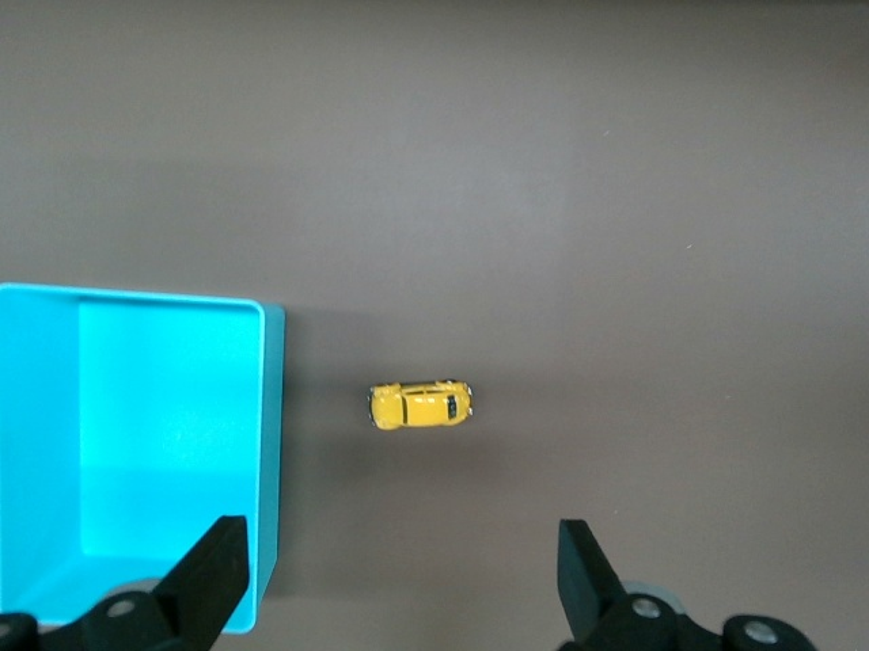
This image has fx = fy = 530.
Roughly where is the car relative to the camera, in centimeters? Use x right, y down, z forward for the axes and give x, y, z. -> (-1.6, 7.5, 53.6)
